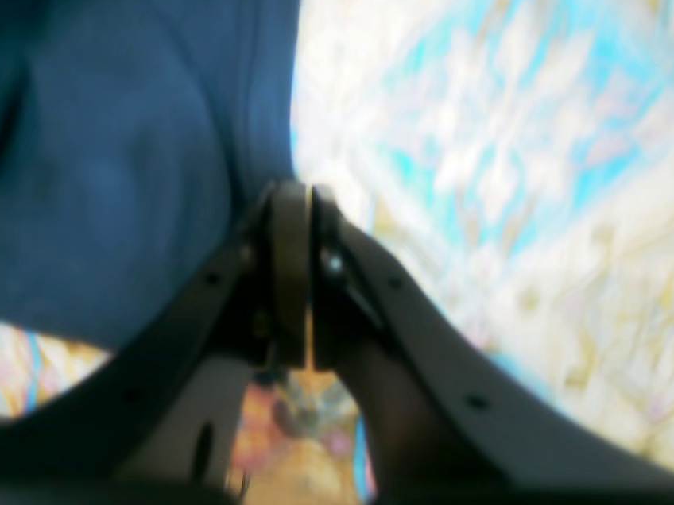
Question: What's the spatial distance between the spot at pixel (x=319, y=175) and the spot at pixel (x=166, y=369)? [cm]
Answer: About 12.5 cm.

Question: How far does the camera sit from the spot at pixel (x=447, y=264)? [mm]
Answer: About 172 mm.

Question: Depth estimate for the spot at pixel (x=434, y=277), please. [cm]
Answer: About 17.4 cm.

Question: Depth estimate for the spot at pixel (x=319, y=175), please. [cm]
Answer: About 17.5 cm.

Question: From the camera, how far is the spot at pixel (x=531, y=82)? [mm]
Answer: About 159 mm.

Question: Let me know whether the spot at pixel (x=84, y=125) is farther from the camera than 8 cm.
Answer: Yes.

